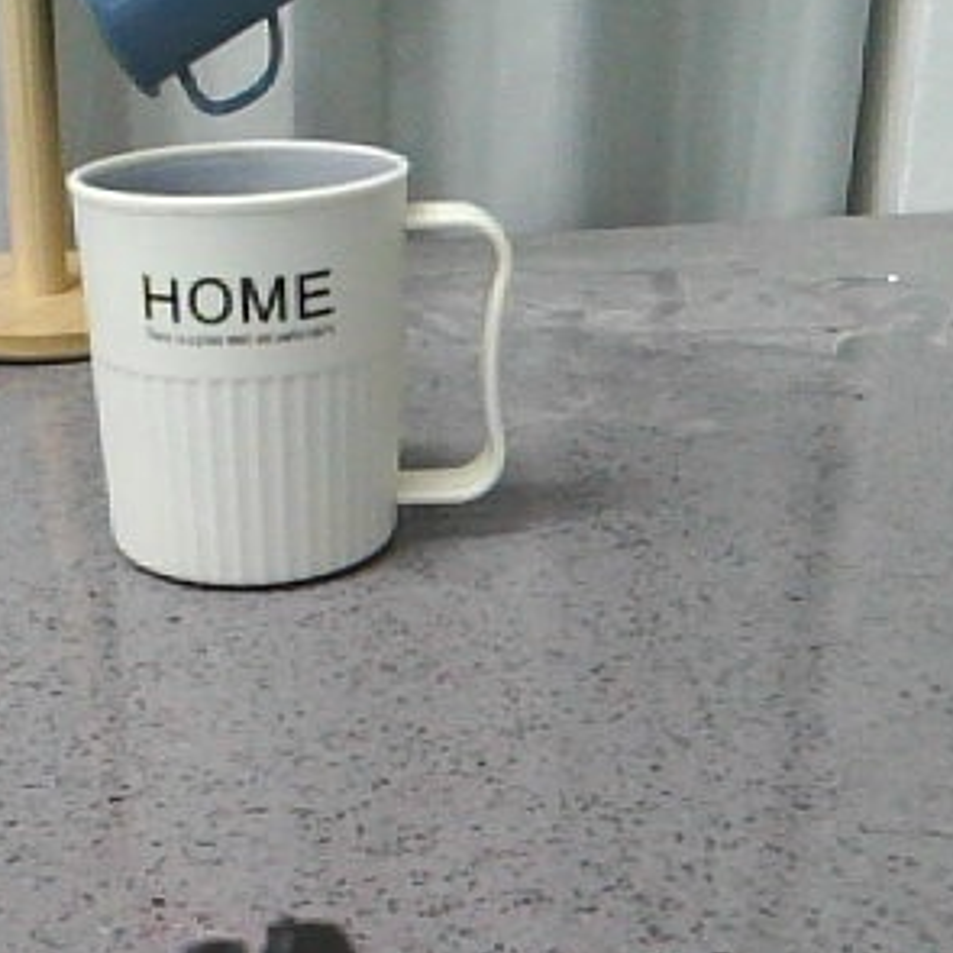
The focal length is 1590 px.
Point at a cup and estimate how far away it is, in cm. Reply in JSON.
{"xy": [243, 263], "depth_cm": 35.8}
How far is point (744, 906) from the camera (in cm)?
27.1
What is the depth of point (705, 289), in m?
0.647
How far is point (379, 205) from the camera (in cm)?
36.8
